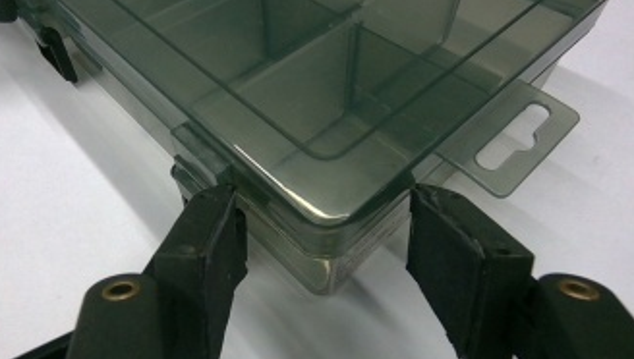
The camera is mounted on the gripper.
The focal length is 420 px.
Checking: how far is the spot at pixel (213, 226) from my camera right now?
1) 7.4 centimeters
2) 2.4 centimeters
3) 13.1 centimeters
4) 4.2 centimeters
1
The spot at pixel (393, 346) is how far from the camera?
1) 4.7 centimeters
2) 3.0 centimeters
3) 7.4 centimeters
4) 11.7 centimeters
4
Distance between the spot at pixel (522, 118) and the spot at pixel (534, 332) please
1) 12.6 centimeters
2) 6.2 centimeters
1
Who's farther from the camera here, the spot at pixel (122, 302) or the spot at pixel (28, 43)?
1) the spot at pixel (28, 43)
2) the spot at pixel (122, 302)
1
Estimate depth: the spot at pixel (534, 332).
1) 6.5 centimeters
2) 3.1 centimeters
1
